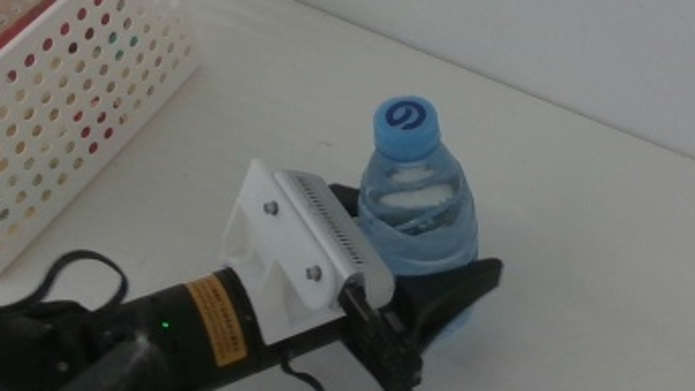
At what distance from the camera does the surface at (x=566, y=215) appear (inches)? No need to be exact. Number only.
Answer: 24
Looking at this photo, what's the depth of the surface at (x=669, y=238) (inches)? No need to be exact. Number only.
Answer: 23
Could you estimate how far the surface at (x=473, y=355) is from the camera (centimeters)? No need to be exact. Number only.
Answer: 55
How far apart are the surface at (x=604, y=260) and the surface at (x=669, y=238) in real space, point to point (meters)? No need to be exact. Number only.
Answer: 0.05
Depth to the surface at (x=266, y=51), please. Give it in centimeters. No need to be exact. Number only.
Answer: 72
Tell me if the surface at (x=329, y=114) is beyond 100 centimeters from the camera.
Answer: Nope.
